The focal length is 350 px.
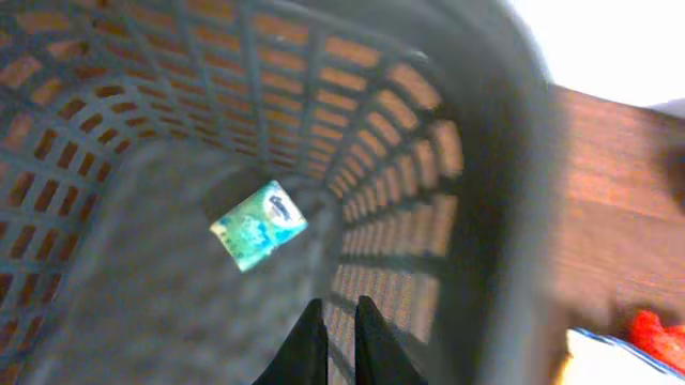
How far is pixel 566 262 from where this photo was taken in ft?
1.391

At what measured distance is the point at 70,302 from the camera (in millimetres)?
298

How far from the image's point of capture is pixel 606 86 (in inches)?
18.15

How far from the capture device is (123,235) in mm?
316

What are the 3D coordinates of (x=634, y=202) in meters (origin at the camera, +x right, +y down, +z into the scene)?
(0.383, 0.012, 0.454)

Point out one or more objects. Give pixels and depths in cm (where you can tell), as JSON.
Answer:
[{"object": "dark mesh basket", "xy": [428, 140]}, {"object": "teal packet", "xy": [259, 226], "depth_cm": 31.1}]

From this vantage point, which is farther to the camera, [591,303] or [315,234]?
[591,303]

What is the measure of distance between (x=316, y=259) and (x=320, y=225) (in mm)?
33

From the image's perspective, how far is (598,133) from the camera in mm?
468

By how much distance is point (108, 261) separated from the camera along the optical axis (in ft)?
1.017

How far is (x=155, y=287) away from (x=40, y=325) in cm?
9.1

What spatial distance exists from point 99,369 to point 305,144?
0.851 ft

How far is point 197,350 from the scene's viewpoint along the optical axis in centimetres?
30.4

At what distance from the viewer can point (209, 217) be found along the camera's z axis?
1.081 feet

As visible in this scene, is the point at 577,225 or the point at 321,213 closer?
the point at 321,213

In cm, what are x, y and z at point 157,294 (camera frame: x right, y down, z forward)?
(-16.7, 9.1, 31.0)

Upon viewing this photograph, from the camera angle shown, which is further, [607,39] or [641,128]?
[641,128]

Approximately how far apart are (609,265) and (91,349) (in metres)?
0.567
